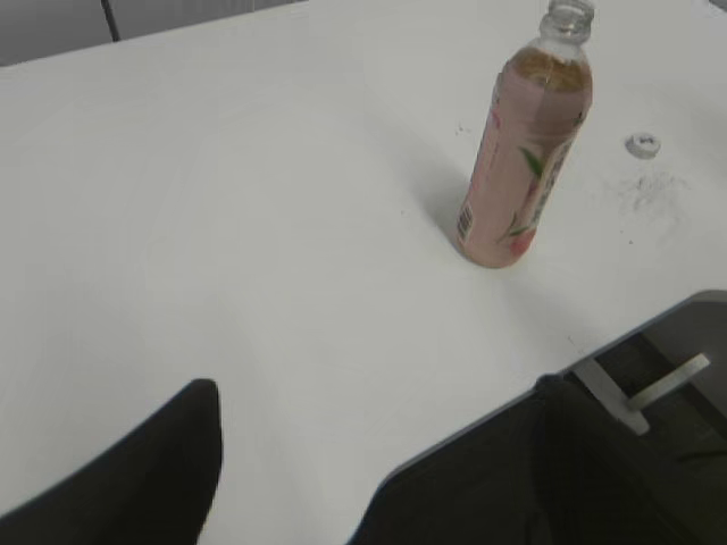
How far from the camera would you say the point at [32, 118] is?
roughly 545 mm
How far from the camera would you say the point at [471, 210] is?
roughly 450 mm
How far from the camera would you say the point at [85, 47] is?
roughly 677 mm
